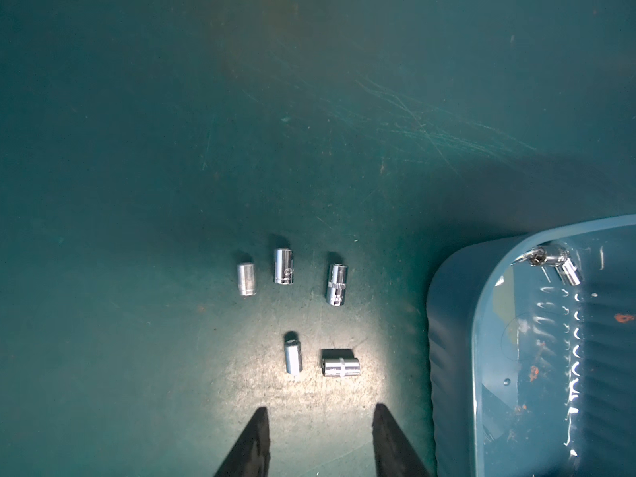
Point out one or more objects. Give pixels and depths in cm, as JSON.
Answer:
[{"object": "storage box", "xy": [452, 330], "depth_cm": 15.0}]

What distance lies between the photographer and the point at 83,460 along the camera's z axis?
166mm

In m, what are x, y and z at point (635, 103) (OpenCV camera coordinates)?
(0.255, -0.101, 0.212)

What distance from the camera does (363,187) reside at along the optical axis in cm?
18.1

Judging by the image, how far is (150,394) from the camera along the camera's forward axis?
0.556 feet

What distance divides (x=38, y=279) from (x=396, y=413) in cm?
24.8

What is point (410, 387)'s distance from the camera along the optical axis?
199 mm

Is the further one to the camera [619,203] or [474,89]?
[619,203]

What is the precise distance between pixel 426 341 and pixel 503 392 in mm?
85

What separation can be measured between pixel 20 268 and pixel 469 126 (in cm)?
29.4

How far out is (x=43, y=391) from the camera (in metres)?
0.160

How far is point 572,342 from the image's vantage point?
216 millimetres

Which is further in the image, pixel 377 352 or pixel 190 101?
pixel 377 352

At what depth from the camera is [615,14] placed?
0.203m

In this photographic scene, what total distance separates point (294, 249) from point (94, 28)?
0.520 feet

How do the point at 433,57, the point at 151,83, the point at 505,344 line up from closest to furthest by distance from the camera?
1. the point at 151,83
2. the point at 433,57
3. the point at 505,344

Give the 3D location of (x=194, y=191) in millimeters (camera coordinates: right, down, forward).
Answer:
(-75, -26, 165)

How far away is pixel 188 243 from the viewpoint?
0.546 feet
